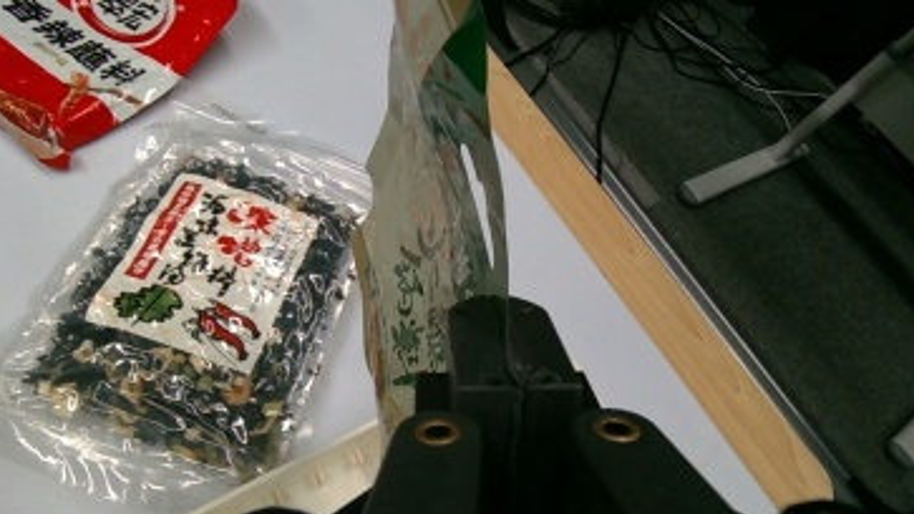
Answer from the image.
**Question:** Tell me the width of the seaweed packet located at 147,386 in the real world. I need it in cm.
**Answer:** 17.3 centimetres

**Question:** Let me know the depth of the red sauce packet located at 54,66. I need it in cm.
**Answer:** 39.2 centimetres

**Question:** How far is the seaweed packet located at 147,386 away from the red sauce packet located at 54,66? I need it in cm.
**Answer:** 26.0 centimetres

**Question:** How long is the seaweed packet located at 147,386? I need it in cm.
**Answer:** 27.3 centimetres

